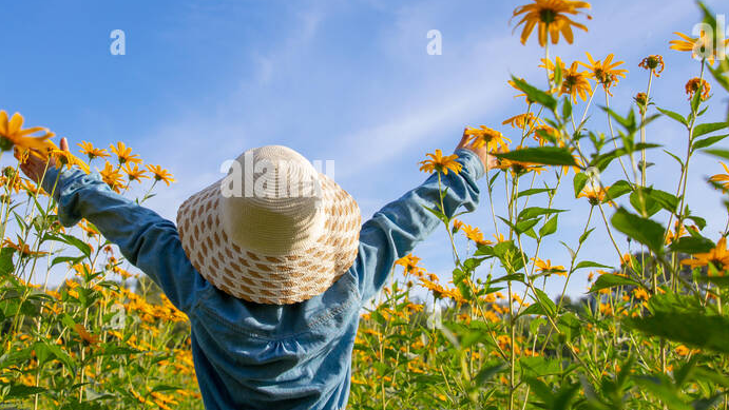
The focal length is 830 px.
[request] How far is the hat brim located at (264, 267) to the child in field located at (265, 367)?
[A] 0.30 m
[B] 0.15 m
[C] 0.21 m
[D] 0.42 m
[reply] C
[request] How far is the woven sun hat located at (271, 228) to the blue denim jacket located at (271, 339)?
[A] 0.25 m
[B] 0.36 m
[reply] A
[request] How far is point (280, 202) to point (292, 336)?
[A] 0.31 m
[B] 0.49 m
[C] 0.20 m
[D] 0.78 m
[reply] A
